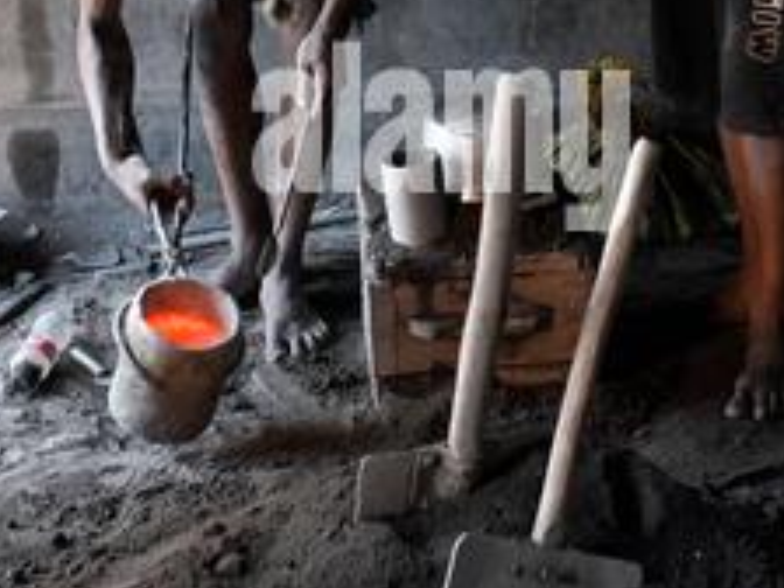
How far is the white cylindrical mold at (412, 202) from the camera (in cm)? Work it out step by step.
Edges: (404, 152), (421, 252)
True size ≈ 25.3 cm
Apparent size = √((421 - 404)² + (252 - 152)²) = 101 px
Focal length ≈ 1560 px
Depth = focal length · true size / apparent size = 1560 · 25.3 / 101 = 390.8 cm
